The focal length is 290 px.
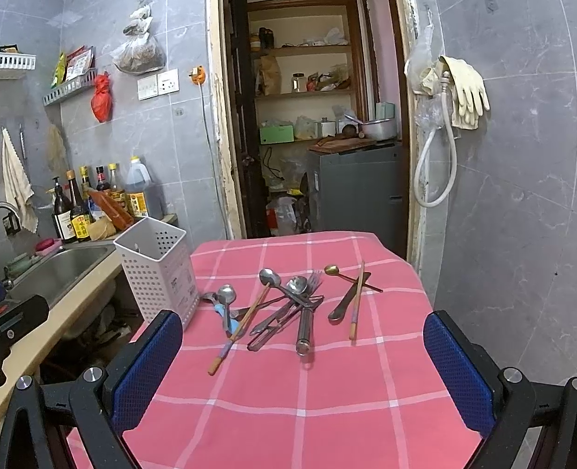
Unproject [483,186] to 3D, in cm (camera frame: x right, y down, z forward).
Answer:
(60.0, -14.8, 72.6)

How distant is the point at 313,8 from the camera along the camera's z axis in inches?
68.35

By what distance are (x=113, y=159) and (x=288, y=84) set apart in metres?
1.598

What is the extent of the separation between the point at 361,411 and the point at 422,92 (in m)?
0.971

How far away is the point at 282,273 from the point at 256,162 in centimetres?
140.9

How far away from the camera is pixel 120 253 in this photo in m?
0.370

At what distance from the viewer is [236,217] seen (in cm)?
107.0

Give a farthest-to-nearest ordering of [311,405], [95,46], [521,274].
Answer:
[95,46] → [521,274] → [311,405]

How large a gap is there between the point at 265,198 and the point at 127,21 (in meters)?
1.442

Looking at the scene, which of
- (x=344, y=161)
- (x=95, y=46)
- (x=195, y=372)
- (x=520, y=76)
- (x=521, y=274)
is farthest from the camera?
(x=344, y=161)

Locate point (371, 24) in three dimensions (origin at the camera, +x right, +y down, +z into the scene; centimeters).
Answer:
(58.2, -151.4, 159.3)

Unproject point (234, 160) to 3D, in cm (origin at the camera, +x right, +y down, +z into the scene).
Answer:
(-20.0, -27.1, 101.9)

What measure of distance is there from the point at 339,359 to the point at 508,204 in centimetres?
64.7

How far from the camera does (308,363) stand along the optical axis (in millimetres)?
340

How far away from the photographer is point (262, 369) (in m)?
0.334

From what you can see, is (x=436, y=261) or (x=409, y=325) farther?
(x=436, y=261)

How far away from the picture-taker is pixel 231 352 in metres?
0.369

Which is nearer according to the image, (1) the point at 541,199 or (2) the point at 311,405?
(2) the point at 311,405

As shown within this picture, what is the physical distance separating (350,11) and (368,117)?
0.897 m

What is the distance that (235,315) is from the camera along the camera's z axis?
0.452 m

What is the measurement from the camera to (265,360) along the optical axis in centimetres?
34.8

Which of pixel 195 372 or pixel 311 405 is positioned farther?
pixel 195 372

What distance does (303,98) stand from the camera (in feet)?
6.988
